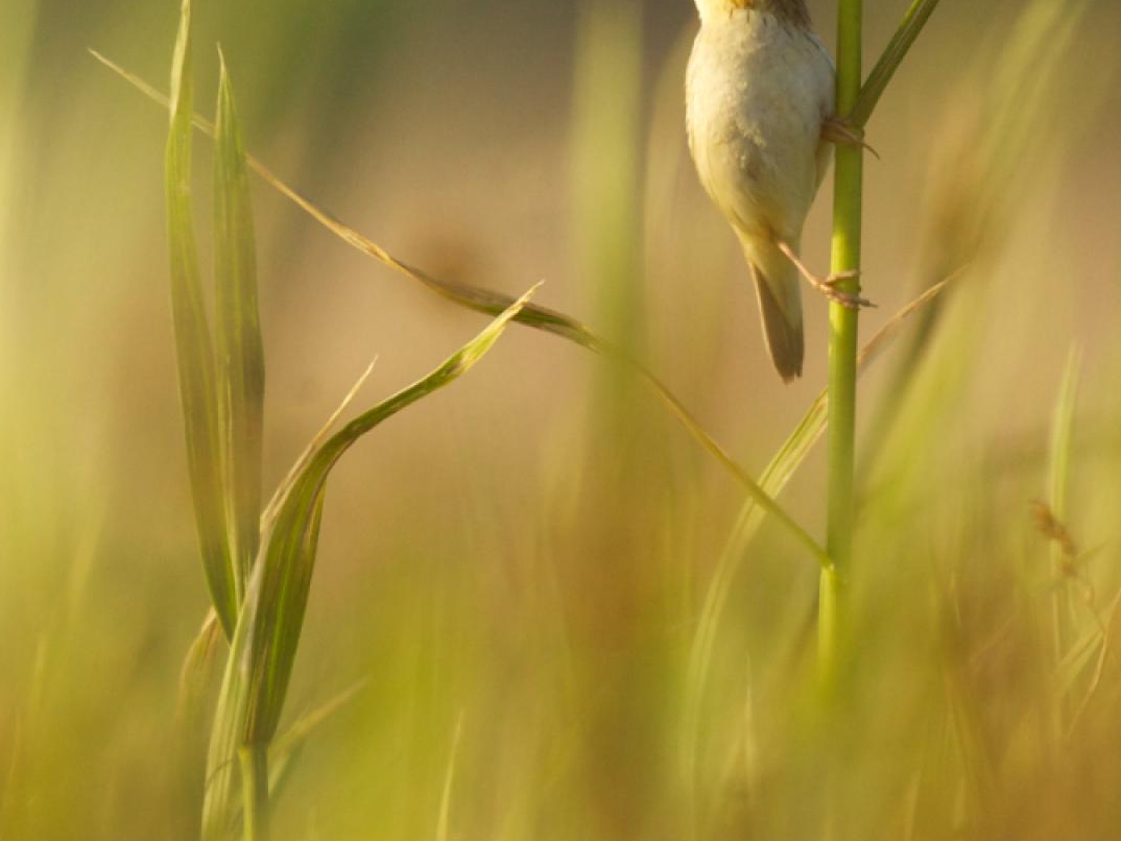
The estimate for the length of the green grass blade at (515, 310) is 219 millimeters.
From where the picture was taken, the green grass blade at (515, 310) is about 694 millimeters away.
